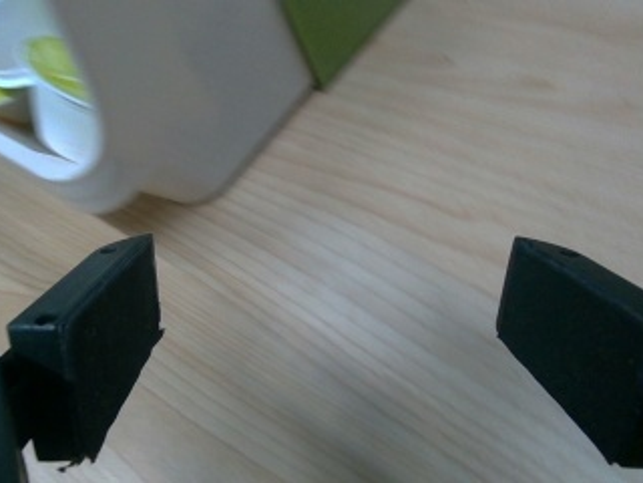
The camera sees the point at x=497, y=417 at a depth of 5.2 inches.
The segment joining the point at x=533, y=180 and the point at x=587, y=208 has a length of 0.9 inches.
The estimated distance from the point at x=583, y=35 to the point at x=497, y=417 is 8.4 inches.
The estimated depth of the point at x=87, y=397 from the camera is 2.4 inches.
